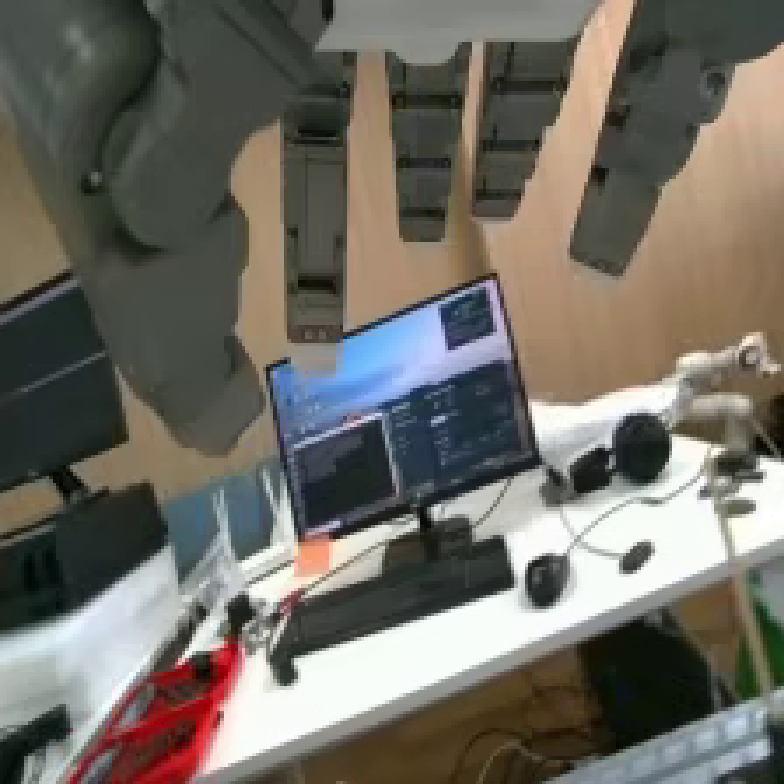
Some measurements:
Query: To centre the mouse, which direction would be productive to pan, left or right?
Result: right
Query: As a diptych made by cutting this image in two, which panel shows the mouse, left or right?
Result: right
